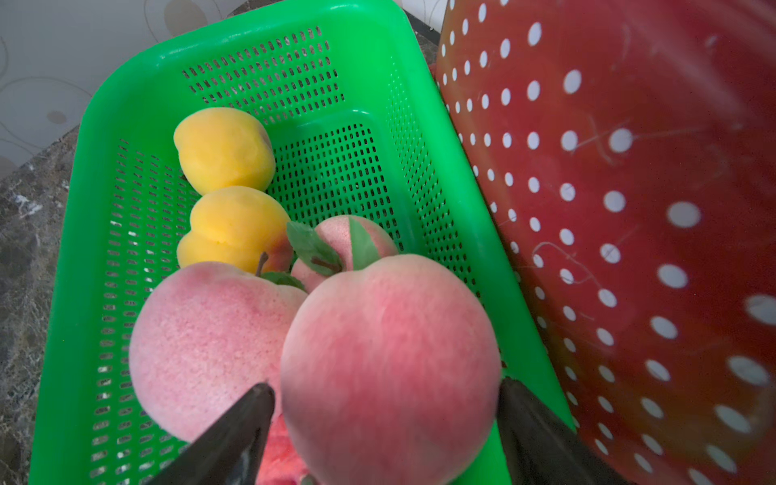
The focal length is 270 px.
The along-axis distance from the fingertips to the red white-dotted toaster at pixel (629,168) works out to 0.6 inches.
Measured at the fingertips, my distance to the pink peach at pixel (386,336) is 1.1 inches.
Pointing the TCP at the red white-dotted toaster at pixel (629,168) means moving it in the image up.
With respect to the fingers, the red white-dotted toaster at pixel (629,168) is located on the right.
